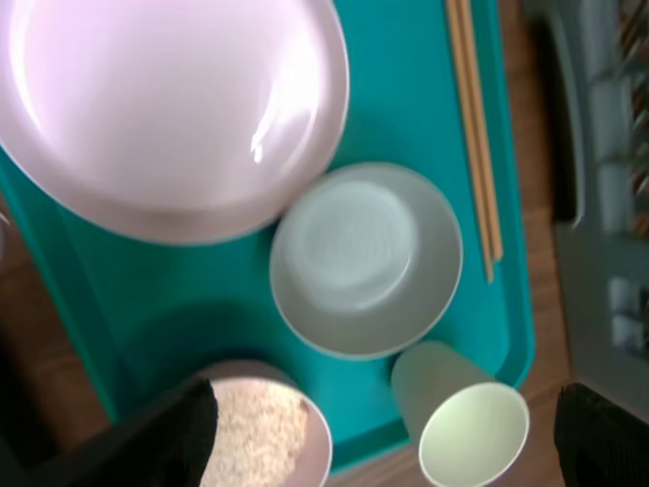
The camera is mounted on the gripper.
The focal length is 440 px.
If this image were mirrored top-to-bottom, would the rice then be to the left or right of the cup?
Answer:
Left.
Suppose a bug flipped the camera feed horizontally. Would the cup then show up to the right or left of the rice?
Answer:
Left.
